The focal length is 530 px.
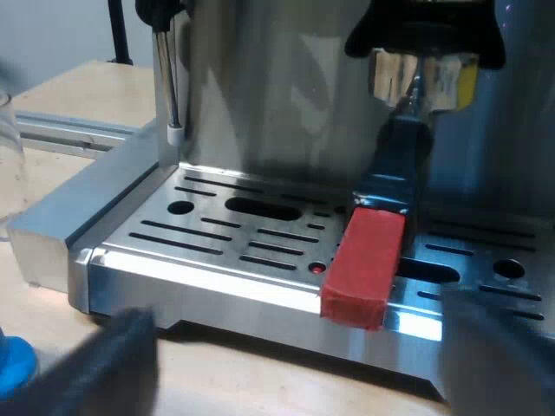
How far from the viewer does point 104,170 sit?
17.19 inches

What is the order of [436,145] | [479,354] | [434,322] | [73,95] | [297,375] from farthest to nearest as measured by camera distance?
[73,95], [436,145], [297,375], [434,322], [479,354]

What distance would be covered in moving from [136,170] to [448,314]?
1.206 feet

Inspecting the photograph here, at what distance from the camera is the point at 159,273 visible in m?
0.32

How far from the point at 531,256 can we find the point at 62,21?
4.901 feet

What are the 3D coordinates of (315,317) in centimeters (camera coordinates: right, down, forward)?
(1.7, 5.7, 29.9)

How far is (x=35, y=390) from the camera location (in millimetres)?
76

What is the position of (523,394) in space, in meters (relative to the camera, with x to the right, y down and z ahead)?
(0.036, 0.027, 0.081)

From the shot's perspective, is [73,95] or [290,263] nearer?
[290,263]

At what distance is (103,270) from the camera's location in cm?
32.9

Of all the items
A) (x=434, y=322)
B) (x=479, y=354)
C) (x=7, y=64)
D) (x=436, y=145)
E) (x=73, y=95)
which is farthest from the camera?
(x=7, y=64)

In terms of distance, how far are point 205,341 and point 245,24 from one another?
21.3cm

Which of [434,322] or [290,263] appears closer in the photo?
[434,322]

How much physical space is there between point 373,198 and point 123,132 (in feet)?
1.34

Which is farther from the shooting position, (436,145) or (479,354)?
(436,145)

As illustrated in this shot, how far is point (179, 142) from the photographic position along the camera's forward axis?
0.41 m

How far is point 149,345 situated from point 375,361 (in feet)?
0.71

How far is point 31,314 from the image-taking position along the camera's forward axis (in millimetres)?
370

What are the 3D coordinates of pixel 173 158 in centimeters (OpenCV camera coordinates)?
(-9.0, -4.8, 42.6)

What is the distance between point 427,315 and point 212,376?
13.4 cm

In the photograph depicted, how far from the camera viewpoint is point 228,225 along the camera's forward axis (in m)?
0.36

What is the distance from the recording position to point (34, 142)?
570mm

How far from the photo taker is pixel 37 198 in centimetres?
49.3
